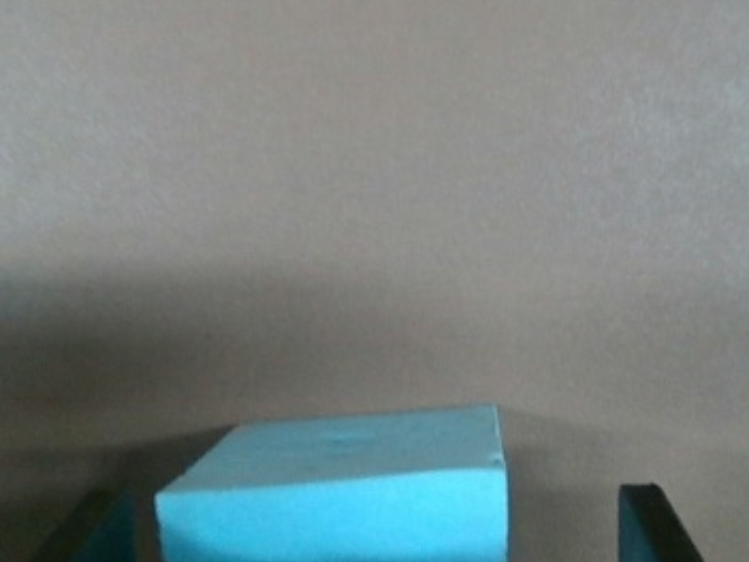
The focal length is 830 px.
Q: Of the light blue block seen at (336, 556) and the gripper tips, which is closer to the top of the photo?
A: the gripper tips
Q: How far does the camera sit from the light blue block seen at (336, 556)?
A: 13 centimetres
